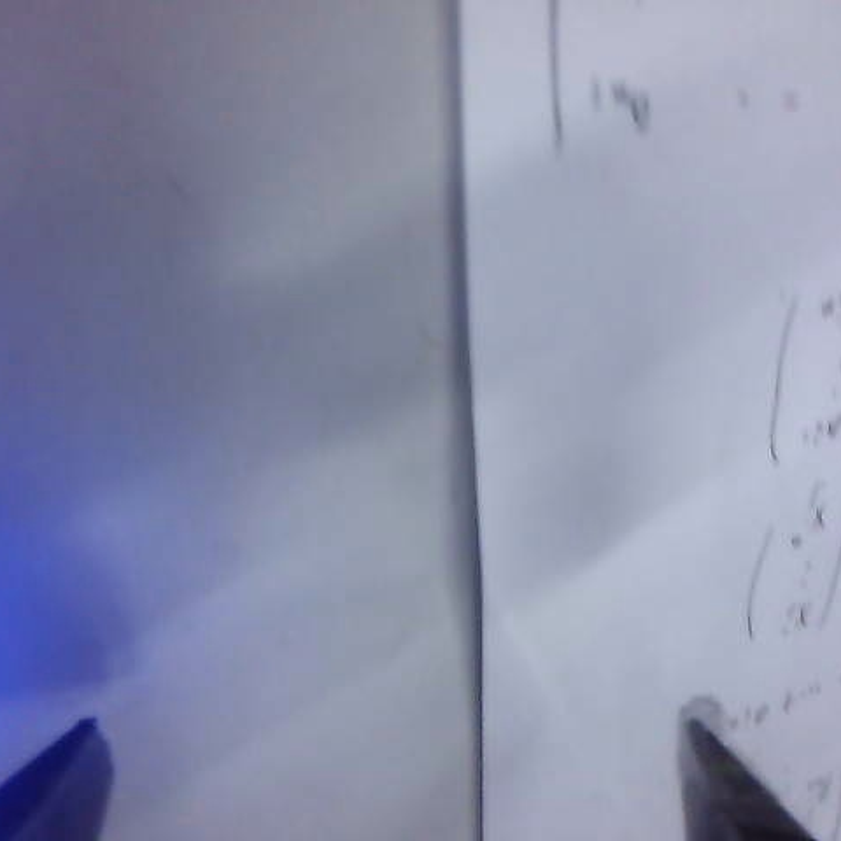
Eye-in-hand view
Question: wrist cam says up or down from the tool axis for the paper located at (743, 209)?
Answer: up

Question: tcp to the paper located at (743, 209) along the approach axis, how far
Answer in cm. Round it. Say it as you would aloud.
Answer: five centimetres

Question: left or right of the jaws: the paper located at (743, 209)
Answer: right

